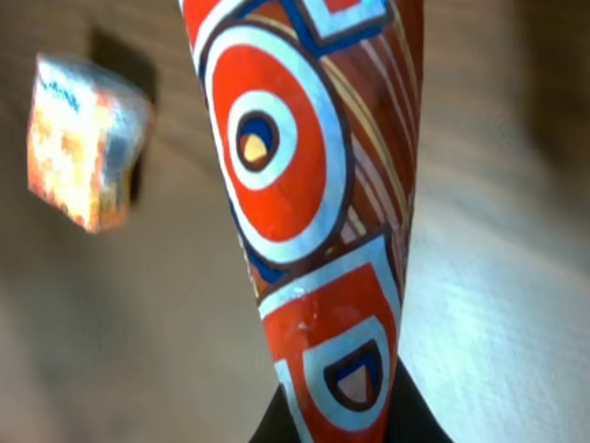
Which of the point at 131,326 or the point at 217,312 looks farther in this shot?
the point at 131,326

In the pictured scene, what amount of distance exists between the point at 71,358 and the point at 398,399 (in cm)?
36.3

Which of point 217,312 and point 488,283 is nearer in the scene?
point 488,283

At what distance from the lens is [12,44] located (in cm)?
29.1

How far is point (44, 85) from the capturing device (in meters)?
0.23

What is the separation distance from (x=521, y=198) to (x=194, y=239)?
0.17 m

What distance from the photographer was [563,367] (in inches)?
6.22

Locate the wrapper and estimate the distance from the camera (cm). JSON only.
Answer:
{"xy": [312, 179], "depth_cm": 5.7}

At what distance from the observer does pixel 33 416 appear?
43.8cm

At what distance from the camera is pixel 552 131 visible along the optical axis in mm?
139

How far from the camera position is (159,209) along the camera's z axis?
10.16 inches

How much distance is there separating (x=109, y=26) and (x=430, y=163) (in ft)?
0.60

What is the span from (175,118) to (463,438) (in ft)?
0.67

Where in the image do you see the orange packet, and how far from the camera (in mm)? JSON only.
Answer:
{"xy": [79, 145], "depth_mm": 226}

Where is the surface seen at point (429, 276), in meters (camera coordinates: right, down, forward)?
(0.055, 0.023, 0.178)

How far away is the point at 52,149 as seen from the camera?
9.33 inches

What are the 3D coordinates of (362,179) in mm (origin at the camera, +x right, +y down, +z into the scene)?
(9, -5, 57)

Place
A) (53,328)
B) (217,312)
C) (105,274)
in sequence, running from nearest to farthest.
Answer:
(217,312) → (105,274) → (53,328)

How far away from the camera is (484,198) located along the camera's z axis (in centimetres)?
15.8
